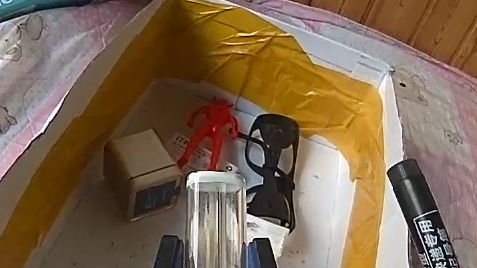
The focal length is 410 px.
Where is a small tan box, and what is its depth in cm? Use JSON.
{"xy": [141, 173], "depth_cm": 30.3}
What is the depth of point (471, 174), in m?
0.471
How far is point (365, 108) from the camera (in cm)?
38.7
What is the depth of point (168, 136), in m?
0.387
